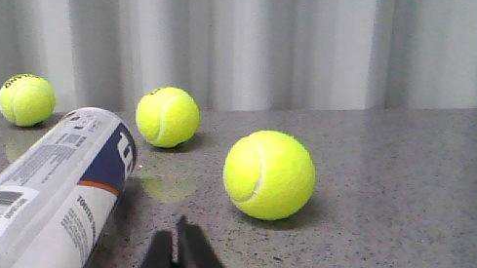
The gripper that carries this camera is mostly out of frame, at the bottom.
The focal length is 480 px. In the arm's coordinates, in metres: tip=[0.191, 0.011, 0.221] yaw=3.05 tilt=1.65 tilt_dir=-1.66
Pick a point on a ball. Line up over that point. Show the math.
Ball: at (268, 175)
Spot straight below the gripper: below the image
Error right in the image ≈ 0.061 m
Error up in the image ≈ 0.209 m
Image right, in the arm's axes = (cos(yaw), sin(yaw)) = (cos(3.05), sin(3.05)) = (-0.996, 0.091)
Image up, in the arm's axes = (-sin(yaw), cos(yaw)) = (-0.091, -0.996)
Move = error right · image right + error up · image up = 0.061 · (-0.996, 0.091) + 0.209 · (-0.091, -0.996) = (-0.080, -0.203) m
Goal = tip + move = (0.191, 0.011) + (-0.080, -0.203) = (0.111, -0.192) m
Distance to move = √((-0.080)² + (-0.203)²) = 0.218 m
Already lined up (within 0.02 m)? 0.218 ≥ 0.02, so no
